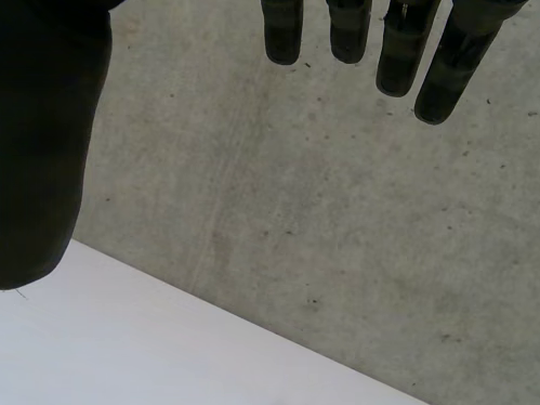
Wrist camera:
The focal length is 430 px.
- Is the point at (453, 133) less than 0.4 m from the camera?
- No.
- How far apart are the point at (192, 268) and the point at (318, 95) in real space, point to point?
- 0.362 m.
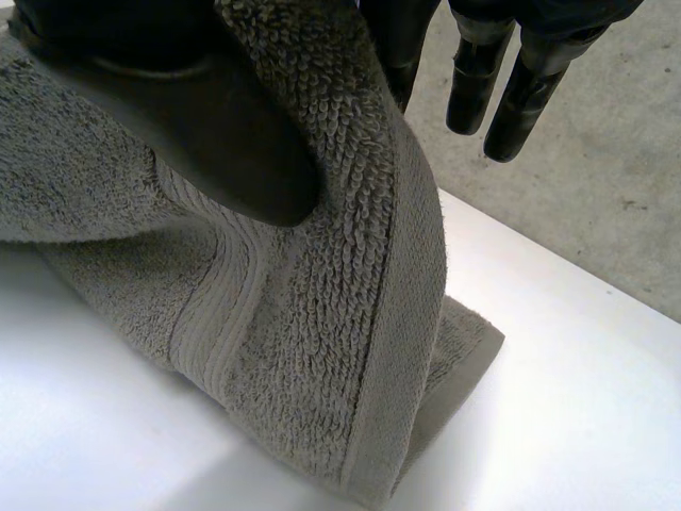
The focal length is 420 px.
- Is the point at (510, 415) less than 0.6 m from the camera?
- Yes.
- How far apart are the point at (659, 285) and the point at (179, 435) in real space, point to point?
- 0.613 m.
